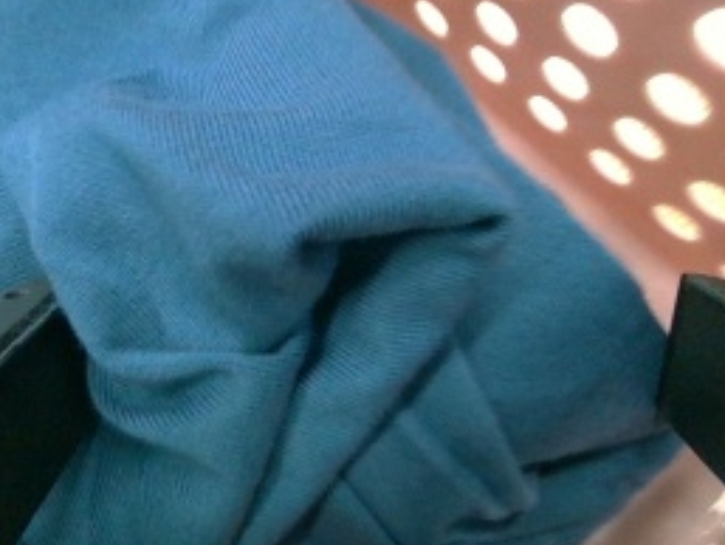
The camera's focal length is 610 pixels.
Which lies at a shorter distance from the camera: pixel (131, 509) or pixel (605, 484)?
Pixel (131, 509).
How far do you reckon the blue cloth at (263, 269) is from pixel (438, 422) (mm)?
Approximately 38 millimetres.
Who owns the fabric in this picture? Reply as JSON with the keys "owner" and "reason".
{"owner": null, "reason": "The photo can't show who owns the fabric."}
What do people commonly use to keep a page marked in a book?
A bookmark
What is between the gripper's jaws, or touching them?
Blue fabric
From the camera, how far is pixel (678, 21) (mm)?
Approximately 72 millimetres.
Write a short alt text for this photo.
A crumpled blue cloth lies near a reddish surface with rows of oval holes.
Please tell me whether pixel (438, 422) or the blue cloth at (263, 269) is farther from the camera.
Pixel (438, 422).
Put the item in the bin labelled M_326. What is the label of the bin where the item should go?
M_326
